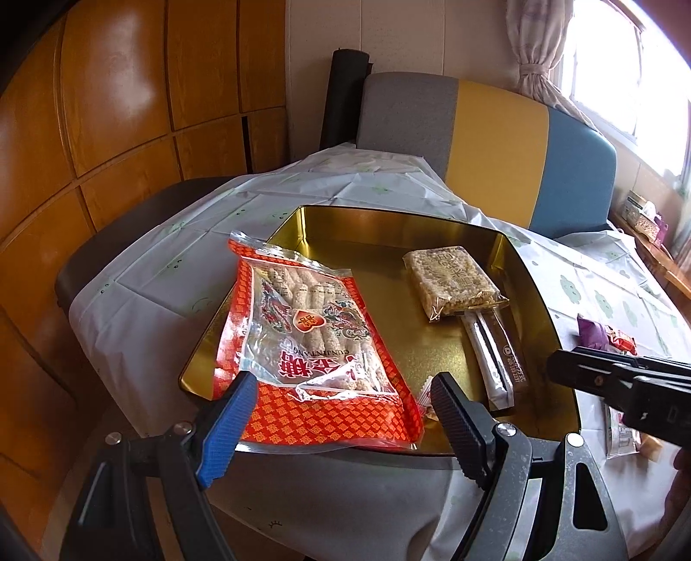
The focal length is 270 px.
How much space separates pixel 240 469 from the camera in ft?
0.50

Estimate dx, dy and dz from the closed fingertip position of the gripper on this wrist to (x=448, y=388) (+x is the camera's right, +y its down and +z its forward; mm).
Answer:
(42, 0, -35)

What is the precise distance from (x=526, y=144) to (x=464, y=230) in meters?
0.80

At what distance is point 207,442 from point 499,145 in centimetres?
108.8

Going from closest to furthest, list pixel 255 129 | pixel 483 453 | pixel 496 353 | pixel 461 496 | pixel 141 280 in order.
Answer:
pixel 483 453
pixel 461 496
pixel 496 353
pixel 141 280
pixel 255 129

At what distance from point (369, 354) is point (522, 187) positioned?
976 millimetres

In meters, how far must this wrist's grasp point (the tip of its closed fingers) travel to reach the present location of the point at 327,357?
0.05

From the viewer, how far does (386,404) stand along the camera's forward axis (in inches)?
6.87

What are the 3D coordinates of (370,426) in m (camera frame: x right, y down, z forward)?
(0.016, 0.072, 0.141)

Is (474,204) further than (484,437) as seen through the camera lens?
Yes

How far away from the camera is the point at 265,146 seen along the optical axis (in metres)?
1.12

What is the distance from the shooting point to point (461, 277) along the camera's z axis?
0.25m

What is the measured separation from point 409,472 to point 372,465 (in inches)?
1.03

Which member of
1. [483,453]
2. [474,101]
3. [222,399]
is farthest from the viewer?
[474,101]

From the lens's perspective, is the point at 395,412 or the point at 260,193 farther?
the point at 260,193

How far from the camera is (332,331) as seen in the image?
0.20 metres

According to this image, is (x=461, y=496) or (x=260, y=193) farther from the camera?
(x=260, y=193)

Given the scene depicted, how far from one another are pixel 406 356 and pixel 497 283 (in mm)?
170

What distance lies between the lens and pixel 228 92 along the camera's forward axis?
75.4 cm

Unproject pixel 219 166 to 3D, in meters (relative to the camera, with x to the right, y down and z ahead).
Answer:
(-0.510, -0.556, 0.902)

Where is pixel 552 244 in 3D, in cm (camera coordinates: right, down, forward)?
(41.6, -11.3, 39.7)

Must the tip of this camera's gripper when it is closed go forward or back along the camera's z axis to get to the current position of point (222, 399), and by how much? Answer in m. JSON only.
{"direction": "back", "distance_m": 0.045}

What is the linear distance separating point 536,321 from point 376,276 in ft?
0.60

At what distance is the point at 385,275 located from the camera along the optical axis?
0.30 meters

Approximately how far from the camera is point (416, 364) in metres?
0.22

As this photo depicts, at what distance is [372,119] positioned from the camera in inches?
34.03

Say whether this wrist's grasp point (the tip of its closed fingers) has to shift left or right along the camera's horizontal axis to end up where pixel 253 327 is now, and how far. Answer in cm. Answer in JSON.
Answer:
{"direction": "left", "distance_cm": 5.3}
